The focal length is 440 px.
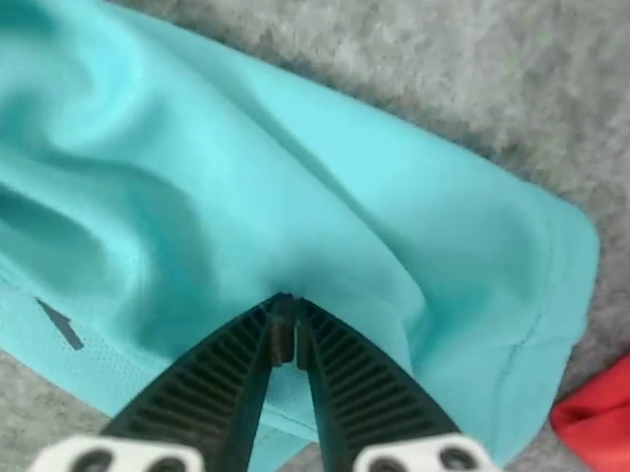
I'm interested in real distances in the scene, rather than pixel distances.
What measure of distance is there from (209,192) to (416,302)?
6.4cm

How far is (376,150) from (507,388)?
8.0 cm

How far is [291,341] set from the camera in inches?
4.56

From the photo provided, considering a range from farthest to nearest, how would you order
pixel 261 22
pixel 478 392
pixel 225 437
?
pixel 478 392, pixel 261 22, pixel 225 437

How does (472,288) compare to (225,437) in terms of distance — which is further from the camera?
(472,288)

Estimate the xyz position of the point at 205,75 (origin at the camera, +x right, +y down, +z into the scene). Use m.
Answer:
(-0.028, -0.038, 0.105)

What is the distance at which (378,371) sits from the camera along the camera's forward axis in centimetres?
9.8

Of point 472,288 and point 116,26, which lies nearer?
point 116,26

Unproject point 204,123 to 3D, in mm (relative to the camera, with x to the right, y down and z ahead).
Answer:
(-29, -27, 107)

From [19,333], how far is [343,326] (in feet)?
0.295

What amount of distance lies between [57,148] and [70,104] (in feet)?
0.037

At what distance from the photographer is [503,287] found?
0.395 ft

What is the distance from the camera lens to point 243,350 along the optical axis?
0.103 meters

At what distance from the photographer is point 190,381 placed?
0.093 m

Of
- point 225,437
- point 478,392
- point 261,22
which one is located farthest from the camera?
point 478,392

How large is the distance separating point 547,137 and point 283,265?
7.9 cm

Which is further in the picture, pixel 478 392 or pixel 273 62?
pixel 478 392

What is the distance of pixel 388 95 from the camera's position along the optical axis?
0.375 feet

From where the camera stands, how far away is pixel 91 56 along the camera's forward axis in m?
0.102

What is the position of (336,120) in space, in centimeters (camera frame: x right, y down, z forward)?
(0.3, -2.8, 10.9)

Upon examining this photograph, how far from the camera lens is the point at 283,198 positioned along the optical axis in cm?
11.4

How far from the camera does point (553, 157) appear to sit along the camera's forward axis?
12.2cm

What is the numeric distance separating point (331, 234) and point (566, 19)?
79mm
